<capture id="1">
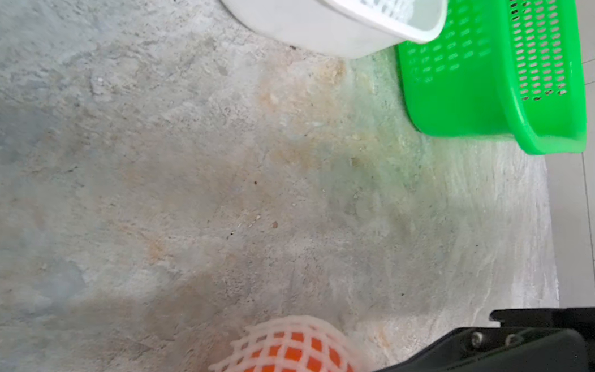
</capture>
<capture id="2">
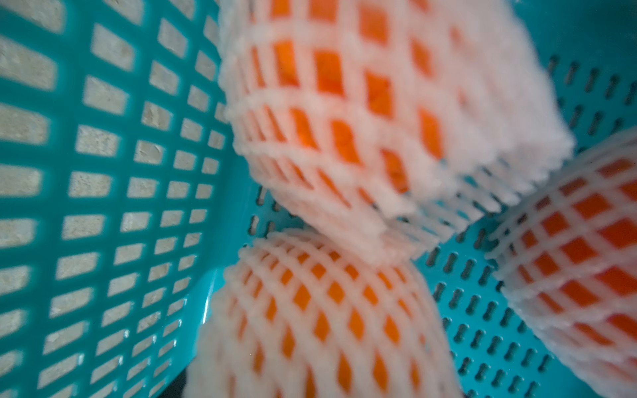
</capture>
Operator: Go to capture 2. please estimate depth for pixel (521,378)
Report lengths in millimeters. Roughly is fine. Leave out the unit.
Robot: 110
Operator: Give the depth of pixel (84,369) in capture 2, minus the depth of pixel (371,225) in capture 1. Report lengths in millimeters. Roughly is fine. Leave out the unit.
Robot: -196
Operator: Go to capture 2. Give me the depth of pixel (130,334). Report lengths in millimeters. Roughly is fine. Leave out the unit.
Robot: 81
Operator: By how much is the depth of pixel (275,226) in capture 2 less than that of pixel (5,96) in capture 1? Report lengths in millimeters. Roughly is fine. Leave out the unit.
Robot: 29
